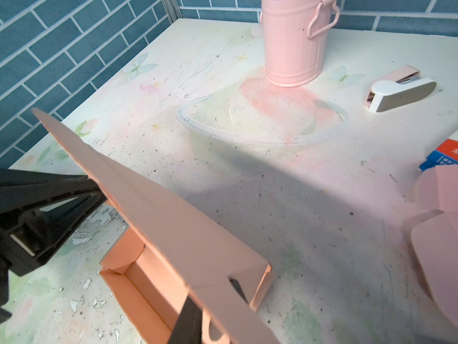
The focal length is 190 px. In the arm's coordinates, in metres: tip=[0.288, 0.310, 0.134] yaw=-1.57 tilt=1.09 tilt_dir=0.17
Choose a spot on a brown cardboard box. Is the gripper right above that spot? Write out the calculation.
Brown cardboard box: at (153, 277)
Spot straight below the gripper: (247, 305)
Error right in the picture ≈ -0.109 m
Error up in the picture ≈ 0.029 m
Picture right, in the arm's axes = (cos(yaw), sin(yaw)) = (cos(-1.57), sin(-1.57)) = (0.001, -1.000)
Picture up, in the arm's axes = (-sin(yaw), cos(yaw)) = (1.000, 0.001)
Move = error right × picture right + error up × picture up = -0.109 × (0.001, -1.000) + 0.029 × (1.000, 0.001) = (0.029, 0.109) m
Target = tip + move = (0.288, 0.310) + (0.029, 0.109) = (0.317, 0.419) m
Distance to move = √(0.029² + 0.109²) = 0.113 m
Lined up (within 0.02 m)? 0.113 ≥ 0.02, so no
